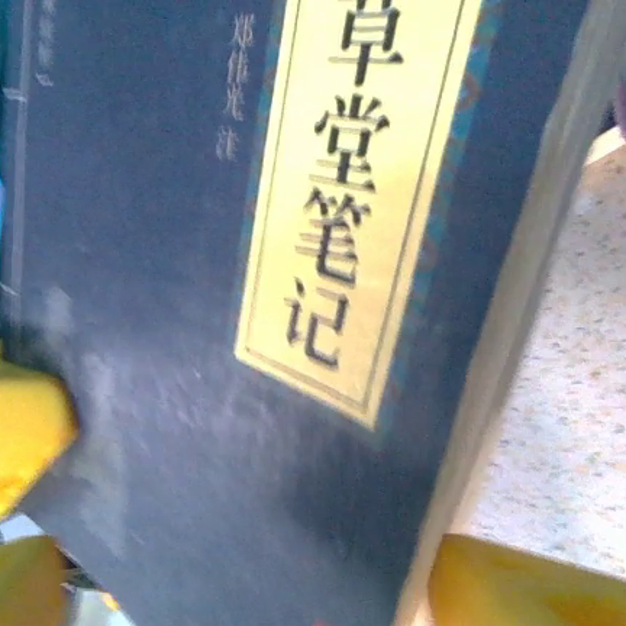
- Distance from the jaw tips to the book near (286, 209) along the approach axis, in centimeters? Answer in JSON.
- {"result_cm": 1.9}
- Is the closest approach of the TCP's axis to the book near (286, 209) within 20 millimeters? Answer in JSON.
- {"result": false}
